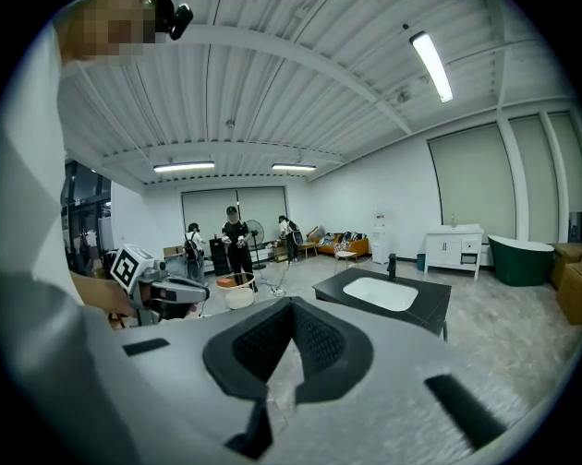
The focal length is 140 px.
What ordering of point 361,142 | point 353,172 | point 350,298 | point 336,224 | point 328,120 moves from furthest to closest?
point 336,224, point 353,172, point 361,142, point 328,120, point 350,298

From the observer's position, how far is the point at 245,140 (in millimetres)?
2315

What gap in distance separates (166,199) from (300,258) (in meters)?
4.576

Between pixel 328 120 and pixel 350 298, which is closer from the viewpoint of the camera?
pixel 350 298

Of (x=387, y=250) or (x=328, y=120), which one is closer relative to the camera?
(x=328, y=120)

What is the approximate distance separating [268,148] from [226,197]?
243.4 centimetres

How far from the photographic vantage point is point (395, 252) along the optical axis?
2.871m

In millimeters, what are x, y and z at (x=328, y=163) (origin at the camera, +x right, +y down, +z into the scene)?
(1210, -2219, 4122)

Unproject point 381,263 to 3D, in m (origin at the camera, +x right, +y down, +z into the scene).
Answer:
(2.121, 0.734, 2.883)

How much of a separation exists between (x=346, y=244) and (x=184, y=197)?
5.017 metres

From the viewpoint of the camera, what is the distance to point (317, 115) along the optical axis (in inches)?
73.00

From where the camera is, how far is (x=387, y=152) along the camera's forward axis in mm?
2592

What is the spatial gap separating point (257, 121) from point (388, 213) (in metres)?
3.353

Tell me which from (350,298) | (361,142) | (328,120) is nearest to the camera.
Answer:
(350,298)

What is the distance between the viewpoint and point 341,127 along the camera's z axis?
2208mm

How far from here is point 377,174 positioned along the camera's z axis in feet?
9.737

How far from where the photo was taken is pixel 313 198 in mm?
5306

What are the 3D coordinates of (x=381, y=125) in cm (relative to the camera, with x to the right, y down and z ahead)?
(179.8, -210.8, 201.5)

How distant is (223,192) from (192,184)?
100.0 centimetres

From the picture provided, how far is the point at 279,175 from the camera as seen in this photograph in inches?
191.80

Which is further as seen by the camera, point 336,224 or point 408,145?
point 336,224

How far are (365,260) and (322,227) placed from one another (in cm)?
214.2

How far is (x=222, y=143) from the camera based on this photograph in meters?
2.176
